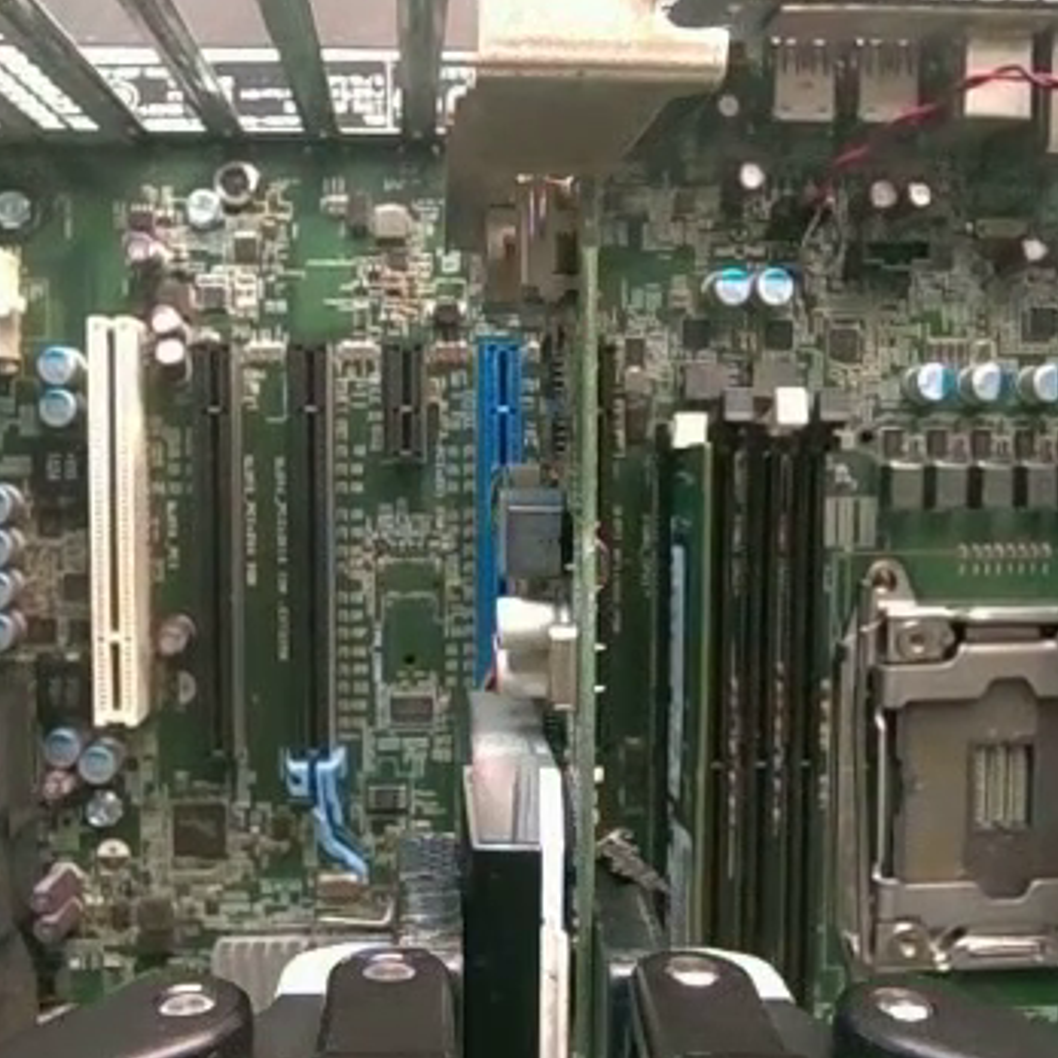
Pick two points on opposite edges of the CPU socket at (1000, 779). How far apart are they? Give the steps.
Real span ≈ 8.3 cm
Edges: (1000, 605), (1000, 968)
Apparent span = 968 - 605 = 363 px
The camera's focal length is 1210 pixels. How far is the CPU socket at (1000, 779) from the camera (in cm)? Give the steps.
Distance from the camera = focal length * real span / apparent span = 1210 * 8.3 / 363 = 27.7 cm
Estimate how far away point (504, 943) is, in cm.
12.1
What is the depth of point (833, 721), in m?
0.270
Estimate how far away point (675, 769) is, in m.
0.258
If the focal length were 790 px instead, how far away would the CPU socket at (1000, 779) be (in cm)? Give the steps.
Distance from the camera = focal length * real span / apparent span = 790 * 8.3 / 363 = 18.1 cm
